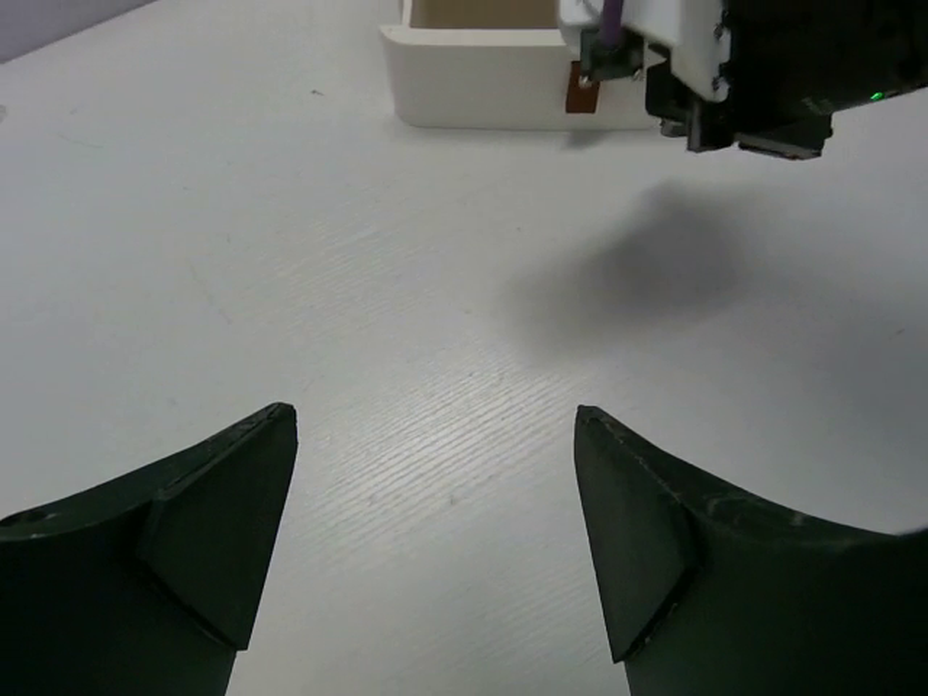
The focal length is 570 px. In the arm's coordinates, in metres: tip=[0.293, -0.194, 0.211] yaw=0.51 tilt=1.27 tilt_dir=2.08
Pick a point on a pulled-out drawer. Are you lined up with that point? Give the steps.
Pulled-out drawer: at (479, 90)
Going straight down, the gripper lands at: (451, 511)
Gap right in the picture ≈ 0.019 m
Gap up in the picture ≈ 0.275 m
Picture right, in the arm's axes = (cos(yaw), sin(yaw)) = (cos(0.51), sin(0.51)) = (0.873, 0.488)
Picture up, in the arm's axes = (-sin(yaw), cos(yaw)) = (-0.488, 0.873)
Move = gap right × picture right + gap up × picture up = 0.019 × (0.873, 0.488) + 0.275 × (-0.488, 0.873) = (-0.118, 0.249) m
Goal = tip + move = (0.293, -0.194) + (-0.118, 0.249) = (0.175, 0.055) m
Length of the move = √((-0.118)² + 0.249²) = 0.276 m
Lined up (within 0.02 m)? 0.276 ≥ 0.02, so no
